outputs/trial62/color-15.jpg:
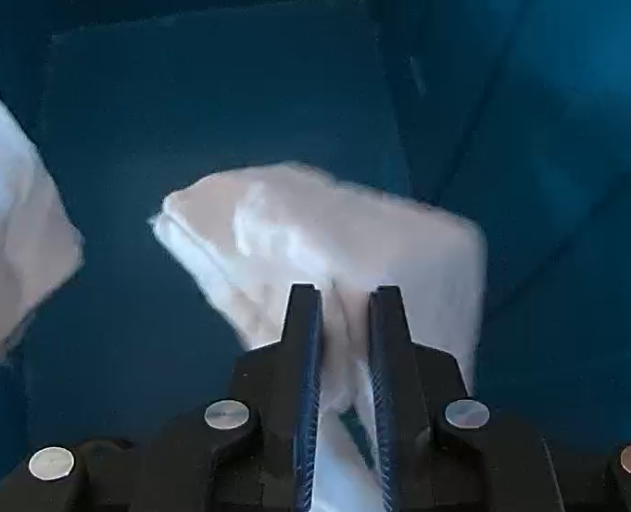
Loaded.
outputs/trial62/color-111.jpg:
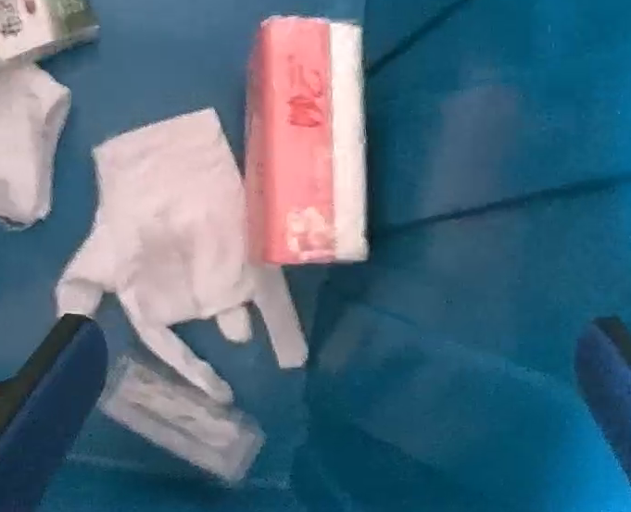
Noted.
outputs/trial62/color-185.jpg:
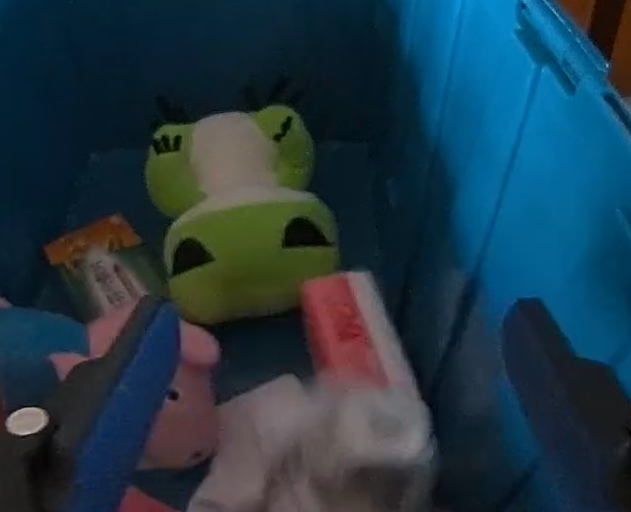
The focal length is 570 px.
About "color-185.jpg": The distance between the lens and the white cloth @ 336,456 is 31.3 cm.
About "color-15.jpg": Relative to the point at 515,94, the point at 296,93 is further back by 19.5 cm.
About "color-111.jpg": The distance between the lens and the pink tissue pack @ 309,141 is 25.5 cm.
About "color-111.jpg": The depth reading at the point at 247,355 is 34.6 cm.
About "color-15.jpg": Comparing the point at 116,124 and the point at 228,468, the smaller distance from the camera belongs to the point at 228,468.
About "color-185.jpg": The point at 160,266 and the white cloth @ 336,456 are 25.6 cm apart.
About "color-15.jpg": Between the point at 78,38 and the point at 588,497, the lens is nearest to the point at 588,497.
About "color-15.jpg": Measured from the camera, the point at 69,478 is 7.0 cm away.
